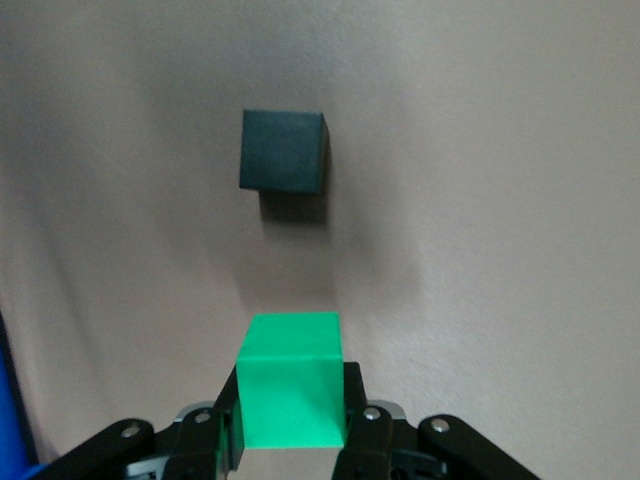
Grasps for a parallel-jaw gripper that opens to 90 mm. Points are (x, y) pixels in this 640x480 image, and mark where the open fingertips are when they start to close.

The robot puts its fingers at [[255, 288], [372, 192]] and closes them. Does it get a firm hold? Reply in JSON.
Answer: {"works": false, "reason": "slips"}

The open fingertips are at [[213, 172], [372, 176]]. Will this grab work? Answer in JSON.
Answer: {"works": true}

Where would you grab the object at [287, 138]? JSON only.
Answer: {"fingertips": [[236, 156], [349, 165]]}

